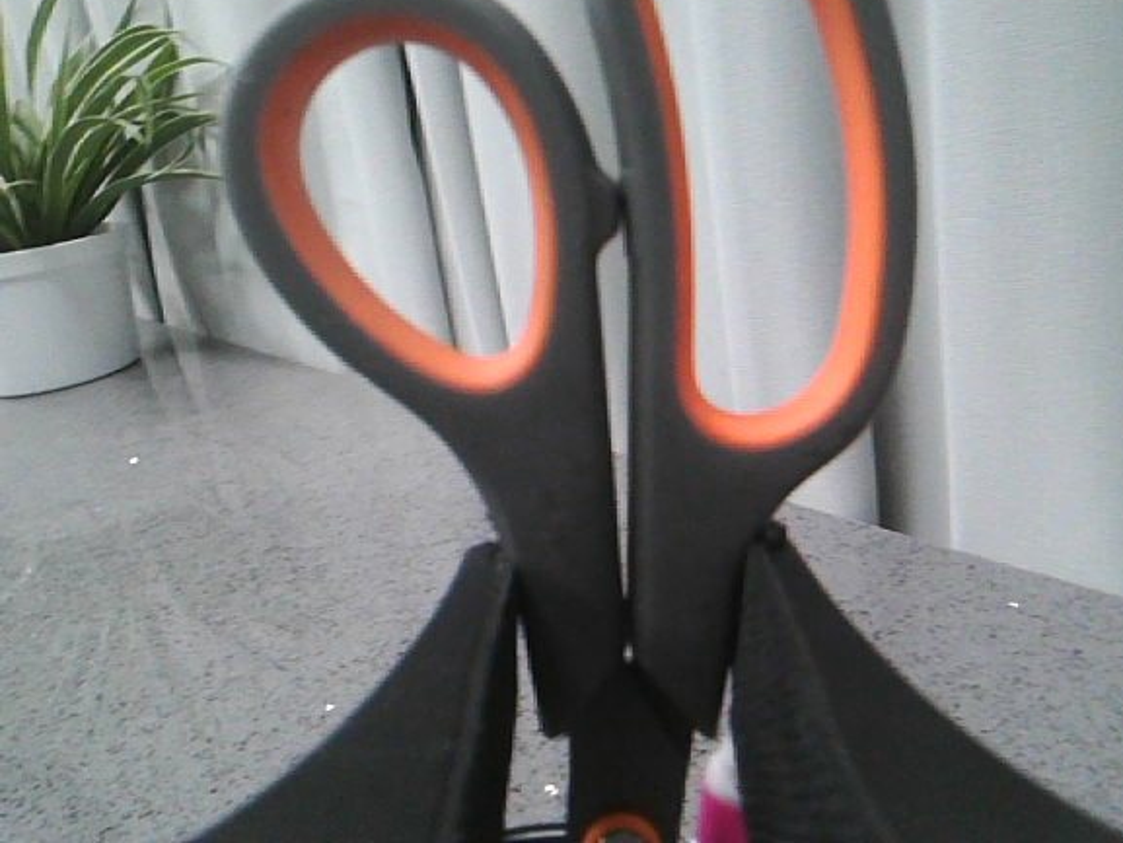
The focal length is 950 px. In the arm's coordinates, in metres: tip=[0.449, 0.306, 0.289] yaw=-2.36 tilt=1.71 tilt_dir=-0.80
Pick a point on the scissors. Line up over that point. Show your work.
Scissors: at (643, 298)
Spot straight below the gripper: (659, 768)
Offset right in the image ~ 0.006 m
Offset up in the image ~ -0.010 m (measured in the arm's xy plane; from this camera angle, the point appears above the landing spot)
Image right, in the arm's axes = (cos(yaw), sin(yaw)) = (cos(-2.36), sin(-2.36)) = (-0.710, -0.704)
Image up, in the arm's axes = (-sin(yaw), cos(yaw)) = (0.704, -0.710)
Move = offset right * image right + offset up * image up = 0.006 * (-0.710, -0.704) + (-0.010) * (0.704, -0.710) = (-0.011, 0.003) m
New position = tip + move = (0.449, 0.306) + (-0.011, 0.003) = (0.438, 0.309) m
Length of the move = sqrt((-0.011)**2 + 0.003**2) = 0.011 m
Already lined up (within 0.02 m)? 0.011 < 0.02, so yes
